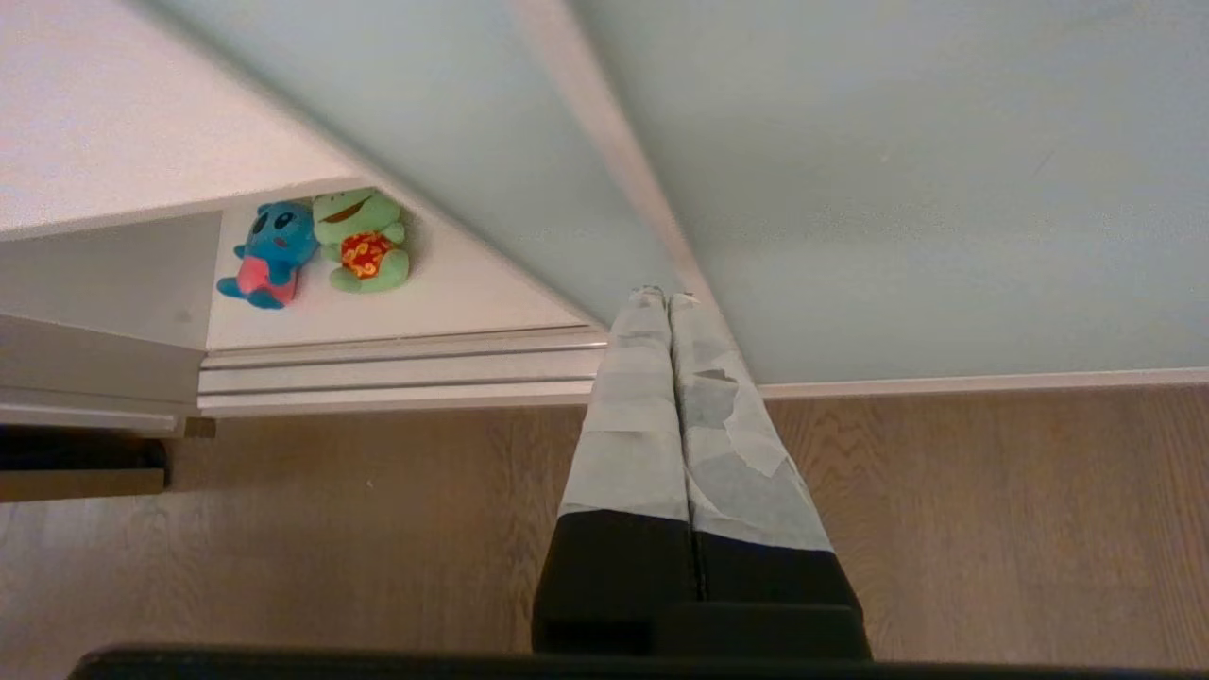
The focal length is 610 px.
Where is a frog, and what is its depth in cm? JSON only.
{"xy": [363, 220], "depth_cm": 89.0}
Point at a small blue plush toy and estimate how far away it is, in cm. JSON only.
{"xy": [275, 253], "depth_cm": 91.2}
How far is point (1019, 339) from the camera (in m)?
0.521
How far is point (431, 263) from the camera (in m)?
0.932
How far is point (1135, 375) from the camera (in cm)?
68.5
